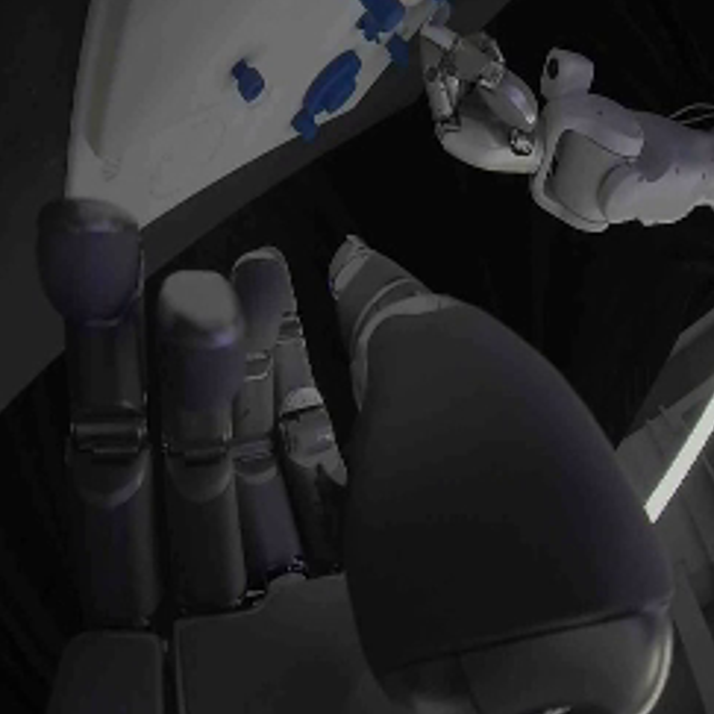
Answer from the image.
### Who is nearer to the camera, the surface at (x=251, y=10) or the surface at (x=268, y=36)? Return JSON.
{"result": "surface at (x=251, y=10)"}

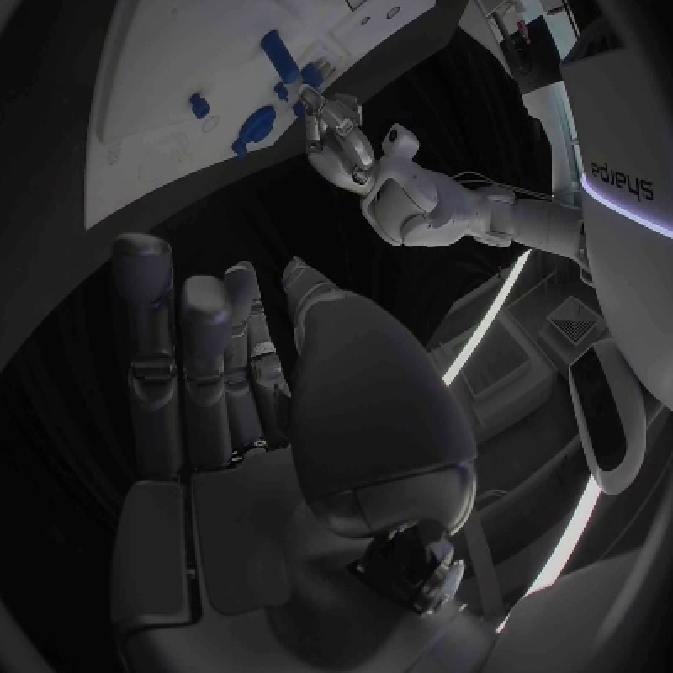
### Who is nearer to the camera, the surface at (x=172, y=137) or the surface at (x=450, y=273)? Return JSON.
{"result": "surface at (x=172, y=137)"}

